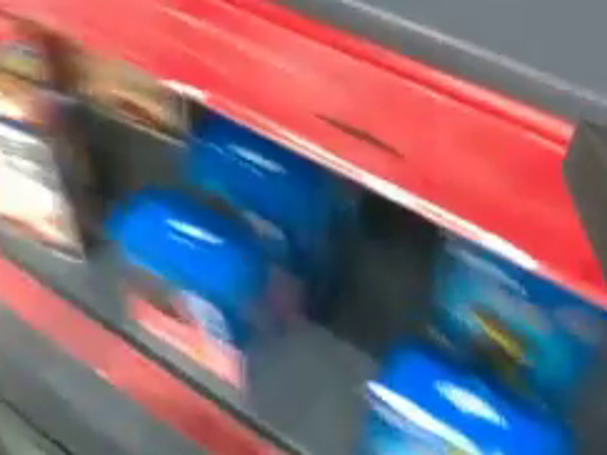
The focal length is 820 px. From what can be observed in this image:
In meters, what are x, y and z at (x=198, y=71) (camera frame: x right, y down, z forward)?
(-0.034, -0.050, 0.257)

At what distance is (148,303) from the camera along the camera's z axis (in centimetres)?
58.5

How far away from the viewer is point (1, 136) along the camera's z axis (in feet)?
1.79

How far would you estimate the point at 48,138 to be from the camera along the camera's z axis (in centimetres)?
52.9

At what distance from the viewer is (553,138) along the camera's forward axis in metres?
0.21

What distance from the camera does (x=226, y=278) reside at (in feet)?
1.65

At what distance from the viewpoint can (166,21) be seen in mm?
255

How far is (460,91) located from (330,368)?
15.23 inches

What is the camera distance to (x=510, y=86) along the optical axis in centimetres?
21.4

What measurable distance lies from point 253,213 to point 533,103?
318 millimetres

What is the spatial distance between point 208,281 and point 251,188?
0.07 metres

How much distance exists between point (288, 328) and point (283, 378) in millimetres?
36

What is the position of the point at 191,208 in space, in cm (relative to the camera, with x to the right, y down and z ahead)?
(-7.2, -1.2, 51.5)

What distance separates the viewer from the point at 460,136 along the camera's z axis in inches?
8.70

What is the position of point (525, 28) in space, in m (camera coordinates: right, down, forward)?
(0.058, -0.053, 0.223)

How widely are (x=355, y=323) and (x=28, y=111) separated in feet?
0.89

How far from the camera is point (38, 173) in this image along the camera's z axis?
0.55 m

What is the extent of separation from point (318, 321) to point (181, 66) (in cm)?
36.4
